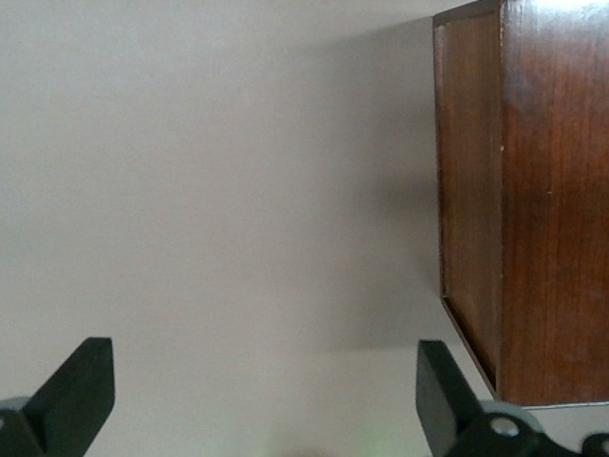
the box at x=587, y=195 in-plane fingertip correction:
right 23.5 cm and up 2.4 cm
end effector advance needed to reach the box at x=587, y=195:
23.7 cm
